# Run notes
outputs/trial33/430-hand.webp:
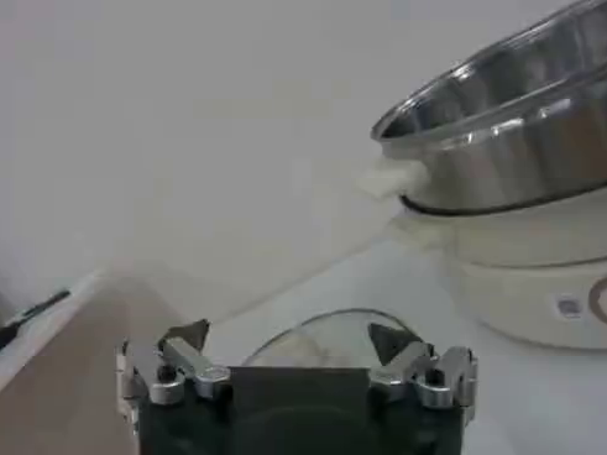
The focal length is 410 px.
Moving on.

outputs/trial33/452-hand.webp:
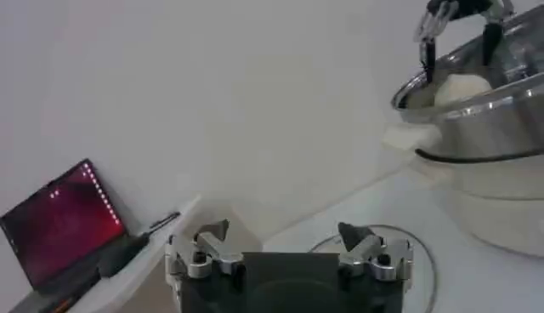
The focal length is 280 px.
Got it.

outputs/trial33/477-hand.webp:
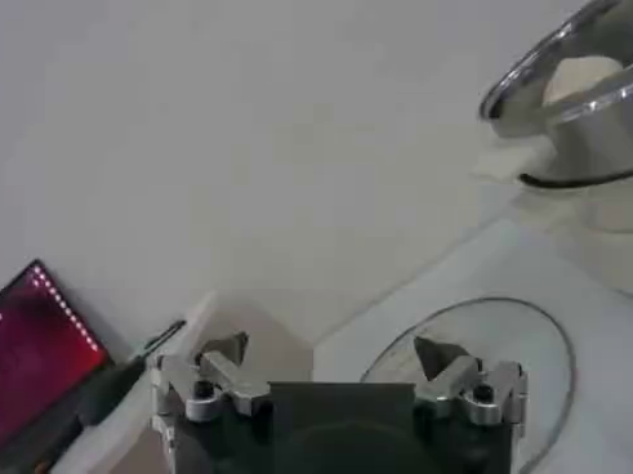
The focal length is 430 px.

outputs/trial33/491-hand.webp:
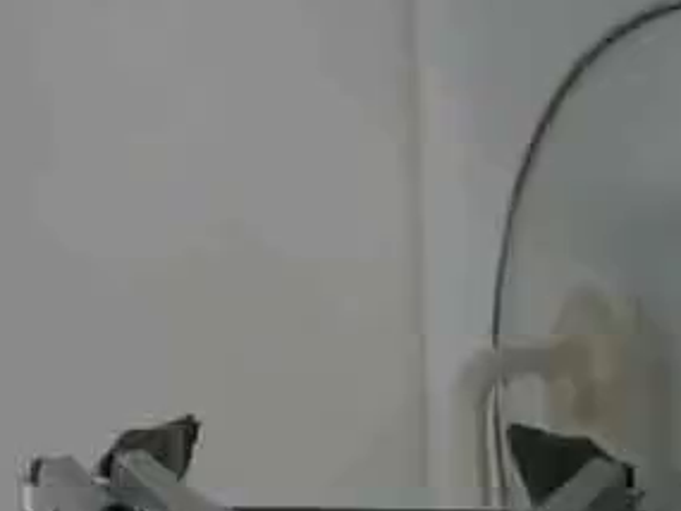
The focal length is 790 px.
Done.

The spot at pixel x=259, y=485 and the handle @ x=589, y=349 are 29.5 cm apart.
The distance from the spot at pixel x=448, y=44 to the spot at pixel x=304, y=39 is 10.3 cm.
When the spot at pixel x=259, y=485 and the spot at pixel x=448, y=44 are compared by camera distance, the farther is the spot at pixel x=259, y=485.
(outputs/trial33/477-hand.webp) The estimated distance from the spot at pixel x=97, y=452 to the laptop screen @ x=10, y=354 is 47.3 cm.
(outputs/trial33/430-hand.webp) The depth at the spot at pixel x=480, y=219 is 32.5 cm.
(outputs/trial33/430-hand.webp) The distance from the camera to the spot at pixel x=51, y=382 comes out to 77.5 cm.
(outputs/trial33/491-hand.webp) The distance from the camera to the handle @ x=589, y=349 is 30.0 cm.
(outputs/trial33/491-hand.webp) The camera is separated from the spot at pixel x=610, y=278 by 28.5 cm.
